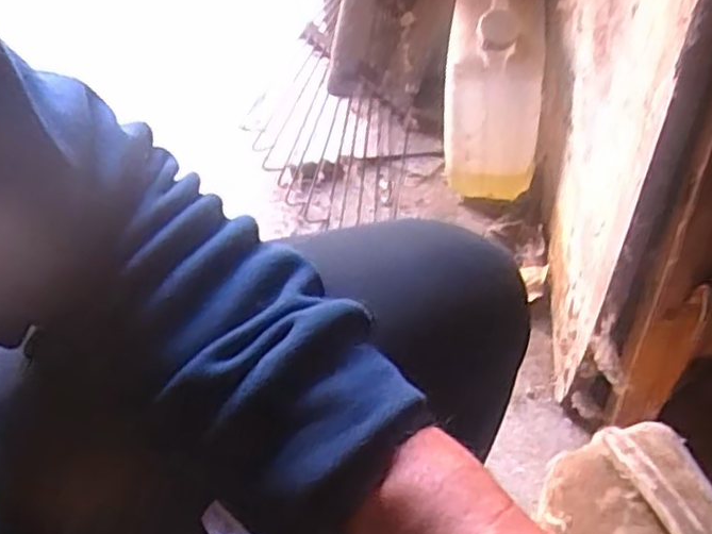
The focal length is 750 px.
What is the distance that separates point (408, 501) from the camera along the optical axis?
291 mm

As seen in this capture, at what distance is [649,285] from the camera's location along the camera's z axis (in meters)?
0.602

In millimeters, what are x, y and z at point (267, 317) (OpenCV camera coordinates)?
(-36, 21, 316)

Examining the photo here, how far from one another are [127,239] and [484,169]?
2.403ft

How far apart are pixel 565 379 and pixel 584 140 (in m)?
0.271

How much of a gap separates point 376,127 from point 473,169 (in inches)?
5.97

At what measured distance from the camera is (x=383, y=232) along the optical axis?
0.419 m

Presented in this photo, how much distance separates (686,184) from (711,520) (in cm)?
24.5

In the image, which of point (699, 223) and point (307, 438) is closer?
point (307, 438)

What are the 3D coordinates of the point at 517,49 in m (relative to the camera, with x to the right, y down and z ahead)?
(0.196, -0.262, 0.889)

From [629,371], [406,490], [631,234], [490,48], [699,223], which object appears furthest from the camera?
[490,48]

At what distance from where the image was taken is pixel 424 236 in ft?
1.351

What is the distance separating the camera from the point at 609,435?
1.836 feet

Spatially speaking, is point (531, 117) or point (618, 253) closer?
point (618, 253)

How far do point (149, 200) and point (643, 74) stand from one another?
0.402 m

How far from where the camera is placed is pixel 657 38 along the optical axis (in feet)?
1.703

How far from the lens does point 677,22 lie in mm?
467

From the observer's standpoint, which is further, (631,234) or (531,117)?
(531,117)

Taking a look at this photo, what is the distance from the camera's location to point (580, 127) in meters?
0.770

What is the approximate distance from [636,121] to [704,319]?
0.171 m

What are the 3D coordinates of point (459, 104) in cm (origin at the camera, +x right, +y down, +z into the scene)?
(13.1, -20.3, 92.7)

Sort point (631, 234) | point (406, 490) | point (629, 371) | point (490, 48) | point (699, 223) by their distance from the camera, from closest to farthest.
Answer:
1. point (406, 490)
2. point (699, 223)
3. point (631, 234)
4. point (629, 371)
5. point (490, 48)

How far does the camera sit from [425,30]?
97.9cm
